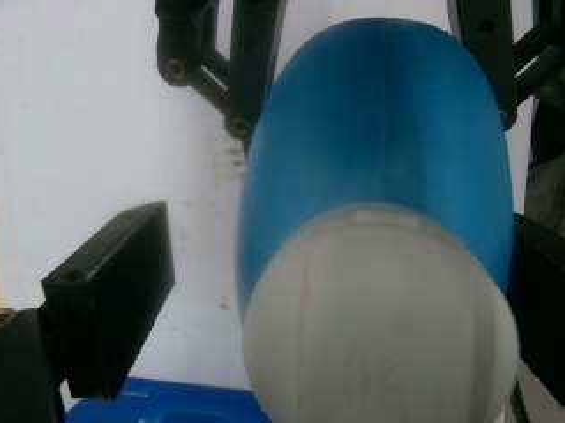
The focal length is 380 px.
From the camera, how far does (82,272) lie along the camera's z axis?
3.03 inches

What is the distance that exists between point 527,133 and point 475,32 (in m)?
0.278

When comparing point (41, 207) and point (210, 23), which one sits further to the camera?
point (41, 207)

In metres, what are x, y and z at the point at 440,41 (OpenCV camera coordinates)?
(0.027, -0.029, 0.066)

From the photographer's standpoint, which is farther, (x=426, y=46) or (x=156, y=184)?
(x=156, y=184)

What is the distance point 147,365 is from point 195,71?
14.53 inches

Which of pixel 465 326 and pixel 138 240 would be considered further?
pixel 138 240

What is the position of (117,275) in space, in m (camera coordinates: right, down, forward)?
(-0.037, 0.015, 0.086)

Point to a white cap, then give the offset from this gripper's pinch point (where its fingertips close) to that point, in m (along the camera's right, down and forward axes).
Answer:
[382, 325], offset (0.001, 0.003, -0.078)

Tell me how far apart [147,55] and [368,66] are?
0.319m

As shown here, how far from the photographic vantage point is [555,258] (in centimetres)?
7.4

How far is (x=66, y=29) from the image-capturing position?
0.342 m

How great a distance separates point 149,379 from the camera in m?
0.384

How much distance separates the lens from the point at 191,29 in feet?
0.263

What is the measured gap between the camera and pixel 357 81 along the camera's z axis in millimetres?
65

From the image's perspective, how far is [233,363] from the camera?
0.369m

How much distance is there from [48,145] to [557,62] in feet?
1.309

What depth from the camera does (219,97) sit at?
9.4 cm
